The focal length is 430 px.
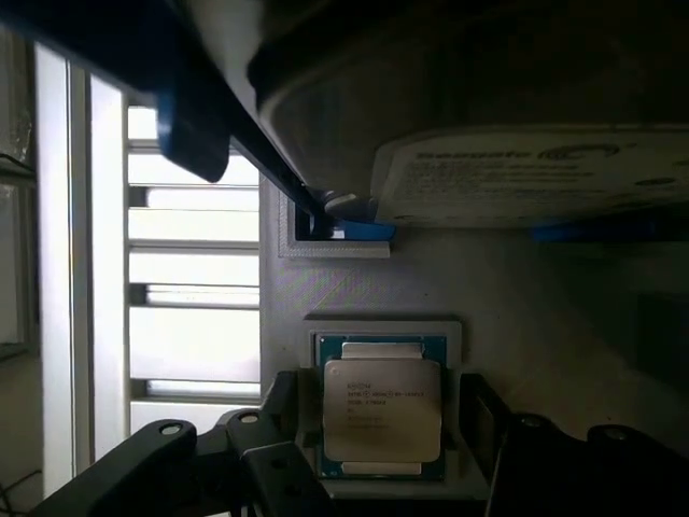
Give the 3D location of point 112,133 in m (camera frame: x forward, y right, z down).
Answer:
(0.171, -0.094, -0.053)

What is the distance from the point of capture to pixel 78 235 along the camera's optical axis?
0.174 m

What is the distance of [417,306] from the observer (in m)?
0.161

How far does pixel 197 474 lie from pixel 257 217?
0.331 ft

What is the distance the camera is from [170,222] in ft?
0.567

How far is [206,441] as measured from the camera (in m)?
0.100

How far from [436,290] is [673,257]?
0.292 ft

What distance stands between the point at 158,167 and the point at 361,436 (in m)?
0.131

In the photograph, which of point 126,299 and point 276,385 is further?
point 126,299

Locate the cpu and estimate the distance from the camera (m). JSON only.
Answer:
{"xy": [382, 406], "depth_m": 0.150}

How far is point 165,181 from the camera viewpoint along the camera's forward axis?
0.564 feet

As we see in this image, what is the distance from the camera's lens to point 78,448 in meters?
0.178

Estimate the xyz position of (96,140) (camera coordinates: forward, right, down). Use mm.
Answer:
(173, -102, -51)

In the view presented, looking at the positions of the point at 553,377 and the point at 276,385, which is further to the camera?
the point at 553,377

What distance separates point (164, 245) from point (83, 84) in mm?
74

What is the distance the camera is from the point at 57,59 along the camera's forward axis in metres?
0.168

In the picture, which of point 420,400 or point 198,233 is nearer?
point 420,400

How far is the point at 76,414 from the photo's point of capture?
6.98 inches
